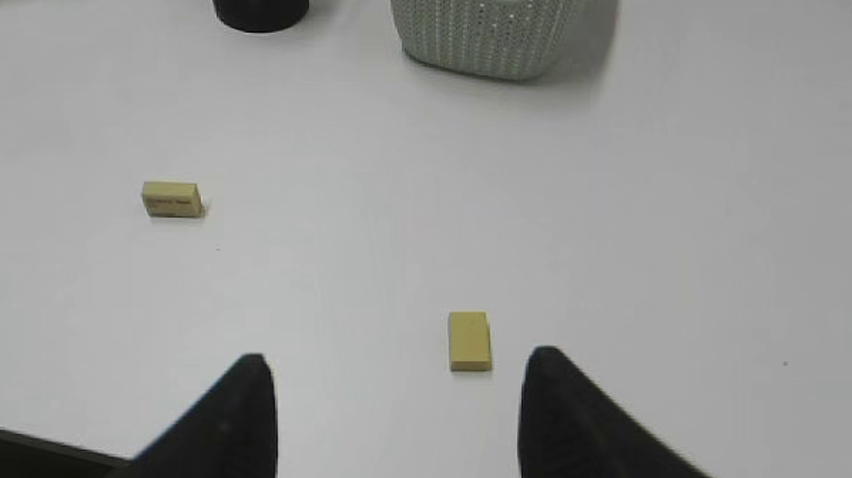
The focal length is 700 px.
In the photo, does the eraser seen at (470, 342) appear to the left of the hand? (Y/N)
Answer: N
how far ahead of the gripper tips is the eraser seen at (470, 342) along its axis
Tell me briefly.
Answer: Looking down the gripper's axis, the fingertips are behind the eraser seen at (470, 342) by 22.1cm.
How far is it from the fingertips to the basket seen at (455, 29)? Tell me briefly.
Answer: The basket seen at (455, 29) sits 42.0cm from the gripper's fingertips.
